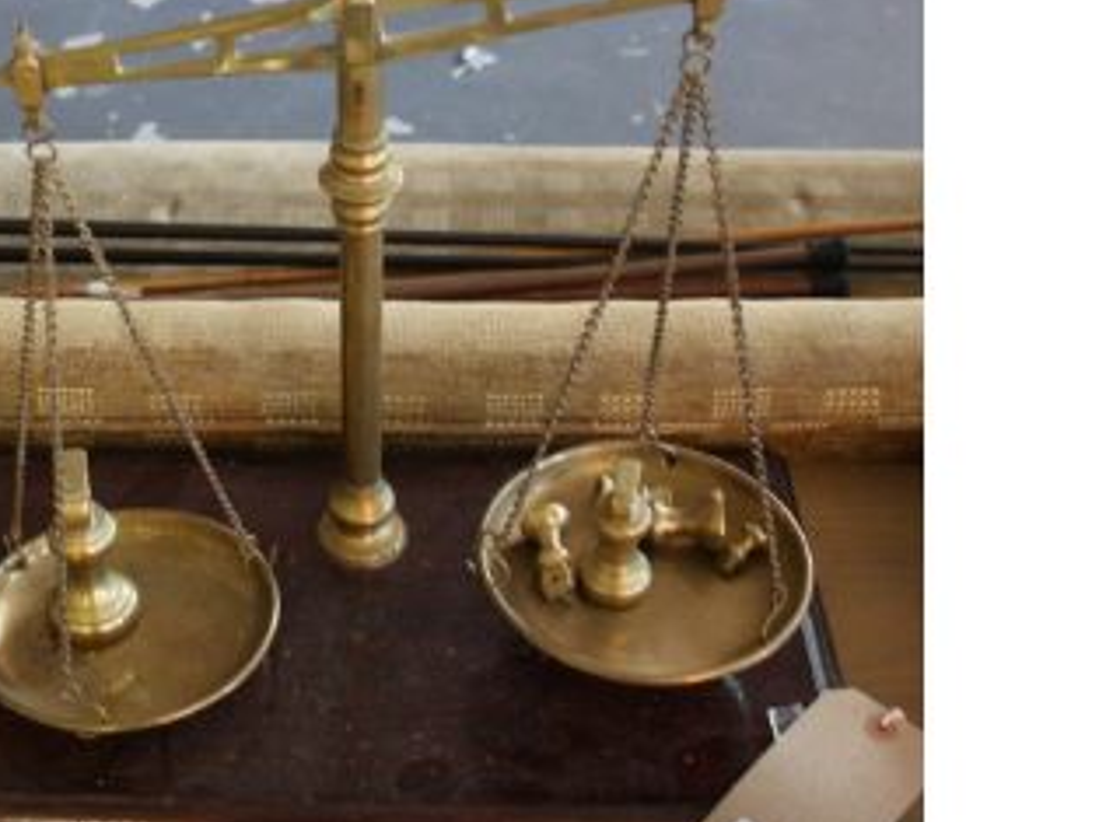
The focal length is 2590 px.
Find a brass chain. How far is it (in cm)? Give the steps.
Location: (684, 120)
Opposite edges: (698, 22), (768, 631)
Apparent size = sqrt((768 - 698)**2 + (631 - 22)**2) = 613 px
Real size ~ 27.6 cm
Depth = focal length * real size / apparent size = 2590 * 27.6 / 613 = 116.6 cm
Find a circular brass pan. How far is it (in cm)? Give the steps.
Location: (680, 585)
Opposite edges: (484, 529), (806, 603)
Apparent size = sqrt((806 - 484)**2 + (603 - 529)**2) = 330 px
Real size ~ 16.3 cm
Depth = focal length * real size / apparent size = 2590 * 16.3 / 330 = 127.9 cm
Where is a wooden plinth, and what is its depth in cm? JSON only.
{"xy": [320, 711], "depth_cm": 128.3}
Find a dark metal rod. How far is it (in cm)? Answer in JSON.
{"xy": [285, 232], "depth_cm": 169.4}
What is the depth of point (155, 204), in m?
1.81
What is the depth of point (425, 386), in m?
1.40
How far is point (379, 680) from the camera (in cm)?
129.6
